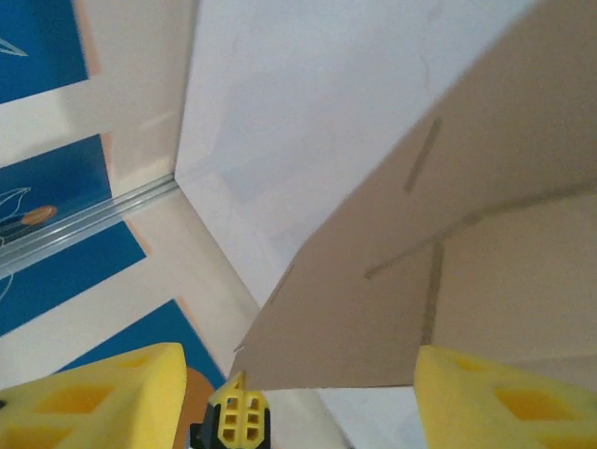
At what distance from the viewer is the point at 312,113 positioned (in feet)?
1.242

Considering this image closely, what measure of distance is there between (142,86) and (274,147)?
0.806 feet

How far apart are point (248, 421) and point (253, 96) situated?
342 mm

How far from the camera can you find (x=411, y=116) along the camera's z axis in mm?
291

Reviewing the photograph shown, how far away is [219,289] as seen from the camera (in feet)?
2.773

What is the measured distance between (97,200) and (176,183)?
0.576ft

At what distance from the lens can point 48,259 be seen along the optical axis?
75.3cm

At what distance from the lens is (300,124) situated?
402 mm

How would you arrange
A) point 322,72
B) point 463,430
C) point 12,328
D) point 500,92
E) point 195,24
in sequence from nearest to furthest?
point 463,430 < point 500,92 < point 322,72 < point 195,24 < point 12,328

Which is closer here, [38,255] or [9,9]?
[9,9]

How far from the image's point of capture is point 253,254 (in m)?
0.690

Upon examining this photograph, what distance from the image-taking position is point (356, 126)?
34.2cm

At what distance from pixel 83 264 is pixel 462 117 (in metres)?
0.774

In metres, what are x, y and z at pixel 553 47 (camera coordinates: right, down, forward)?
(0.134, -0.093, 0.199)

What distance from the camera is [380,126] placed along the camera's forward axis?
1.049ft

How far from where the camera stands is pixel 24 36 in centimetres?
37.9

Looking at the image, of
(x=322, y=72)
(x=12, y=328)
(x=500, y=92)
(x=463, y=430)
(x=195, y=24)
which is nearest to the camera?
(x=463, y=430)

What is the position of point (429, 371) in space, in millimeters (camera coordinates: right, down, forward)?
(30, 33, 85)

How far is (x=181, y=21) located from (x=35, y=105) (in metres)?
0.212

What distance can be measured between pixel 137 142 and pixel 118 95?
5.81 inches

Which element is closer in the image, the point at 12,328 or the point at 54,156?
the point at 54,156

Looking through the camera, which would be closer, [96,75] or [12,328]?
[96,75]

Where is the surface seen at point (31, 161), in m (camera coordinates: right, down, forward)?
(-0.392, -0.092, 0.548)
